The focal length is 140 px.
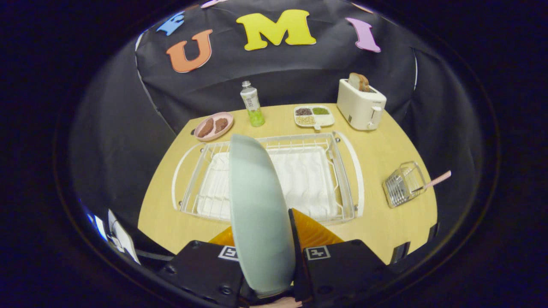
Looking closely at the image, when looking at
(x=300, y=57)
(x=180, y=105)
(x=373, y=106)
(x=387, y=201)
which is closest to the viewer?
(x=387, y=201)

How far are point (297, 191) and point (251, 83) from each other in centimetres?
60.8

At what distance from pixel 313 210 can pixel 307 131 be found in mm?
333

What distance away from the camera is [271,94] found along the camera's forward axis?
641 millimetres

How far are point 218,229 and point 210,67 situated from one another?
786 millimetres

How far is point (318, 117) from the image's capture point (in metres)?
0.548

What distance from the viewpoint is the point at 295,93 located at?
2.065 ft

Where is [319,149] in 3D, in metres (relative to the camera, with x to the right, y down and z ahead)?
(0.132, -0.030, 0.426)

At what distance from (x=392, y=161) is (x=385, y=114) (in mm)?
406

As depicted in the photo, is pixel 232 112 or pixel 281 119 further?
pixel 232 112

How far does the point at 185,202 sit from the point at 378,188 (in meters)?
0.532

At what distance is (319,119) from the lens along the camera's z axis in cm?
53.9

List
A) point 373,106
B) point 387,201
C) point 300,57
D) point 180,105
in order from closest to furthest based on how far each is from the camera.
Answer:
point 387,201
point 373,106
point 300,57
point 180,105

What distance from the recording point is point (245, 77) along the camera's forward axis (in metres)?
0.556

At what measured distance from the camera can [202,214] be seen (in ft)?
1.031

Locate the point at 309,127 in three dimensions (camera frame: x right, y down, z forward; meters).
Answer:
(0.122, -0.133, 0.521)

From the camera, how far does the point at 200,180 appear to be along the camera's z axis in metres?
0.402

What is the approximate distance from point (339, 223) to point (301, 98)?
0.660 metres

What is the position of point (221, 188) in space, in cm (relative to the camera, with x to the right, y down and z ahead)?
(-16.5, 10.6, 37.1)

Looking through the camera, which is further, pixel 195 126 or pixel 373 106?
pixel 195 126

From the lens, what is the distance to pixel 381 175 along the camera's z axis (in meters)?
0.332

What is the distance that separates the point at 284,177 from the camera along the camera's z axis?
373mm

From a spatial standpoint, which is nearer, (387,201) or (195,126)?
(387,201)
